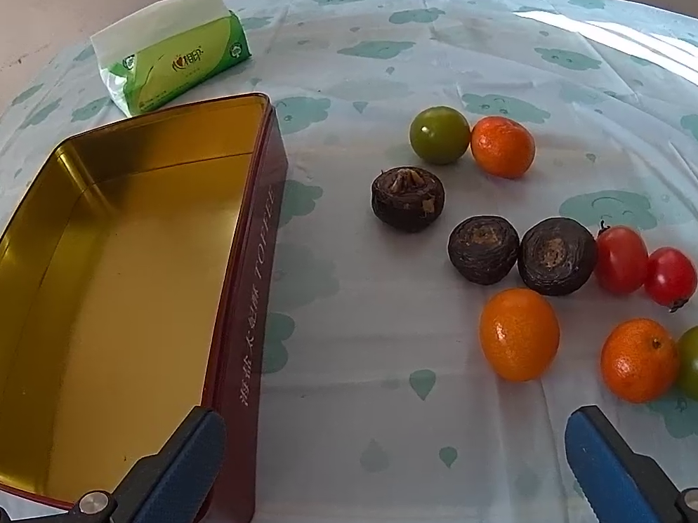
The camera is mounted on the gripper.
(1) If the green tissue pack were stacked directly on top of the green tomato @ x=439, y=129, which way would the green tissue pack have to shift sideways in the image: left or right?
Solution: Right.
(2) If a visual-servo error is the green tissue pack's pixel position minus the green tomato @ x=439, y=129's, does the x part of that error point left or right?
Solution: Left.
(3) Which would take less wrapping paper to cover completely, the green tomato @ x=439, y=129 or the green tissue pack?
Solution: The green tomato.
